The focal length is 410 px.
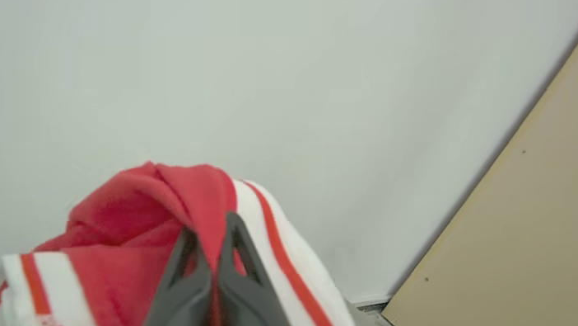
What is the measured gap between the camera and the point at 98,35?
41.5 centimetres

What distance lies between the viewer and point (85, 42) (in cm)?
40.8

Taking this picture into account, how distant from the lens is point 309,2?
582 mm

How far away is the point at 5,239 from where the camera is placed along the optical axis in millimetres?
452

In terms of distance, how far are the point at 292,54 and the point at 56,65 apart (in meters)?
0.34

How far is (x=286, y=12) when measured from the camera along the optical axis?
567 mm

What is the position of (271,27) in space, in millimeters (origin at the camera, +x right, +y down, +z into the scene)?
(-25, -186, 563)

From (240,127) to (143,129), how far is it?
159mm

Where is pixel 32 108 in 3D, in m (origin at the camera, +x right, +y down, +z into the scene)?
(-0.283, -0.061, 0.403)

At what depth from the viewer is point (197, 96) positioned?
0.54m

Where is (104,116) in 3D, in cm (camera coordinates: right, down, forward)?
(-22.6, -5.7, 46.6)

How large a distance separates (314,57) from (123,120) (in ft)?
1.02

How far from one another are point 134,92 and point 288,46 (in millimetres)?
238

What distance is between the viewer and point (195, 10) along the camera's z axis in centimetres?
47.8

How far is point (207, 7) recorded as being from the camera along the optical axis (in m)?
0.49

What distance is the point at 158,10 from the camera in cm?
44.7

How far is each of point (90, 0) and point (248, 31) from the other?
214 millimetres
